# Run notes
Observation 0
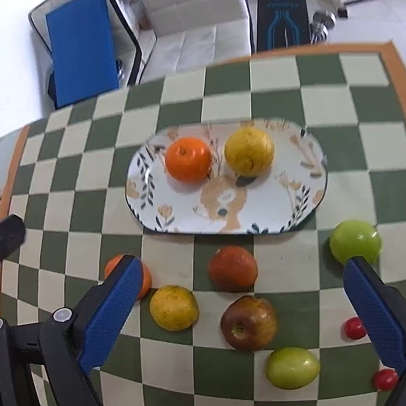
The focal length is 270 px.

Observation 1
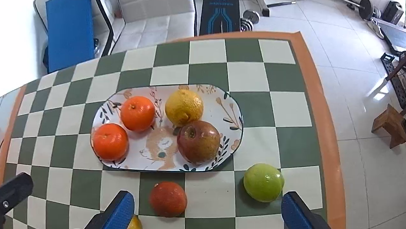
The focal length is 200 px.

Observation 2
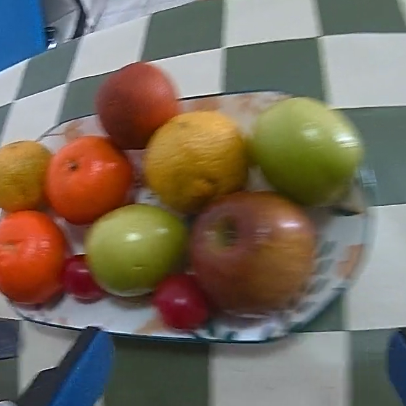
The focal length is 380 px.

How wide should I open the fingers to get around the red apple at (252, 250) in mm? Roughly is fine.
60 millimetres
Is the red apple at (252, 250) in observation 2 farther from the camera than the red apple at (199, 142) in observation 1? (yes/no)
no
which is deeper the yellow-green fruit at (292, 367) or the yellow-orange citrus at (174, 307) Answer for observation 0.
the yellow-orange citrus
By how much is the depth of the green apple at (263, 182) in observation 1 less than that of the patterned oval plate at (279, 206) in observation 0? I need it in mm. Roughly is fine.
65 millimetres
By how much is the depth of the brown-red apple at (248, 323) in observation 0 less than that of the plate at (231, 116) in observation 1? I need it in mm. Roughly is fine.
79 millimetres
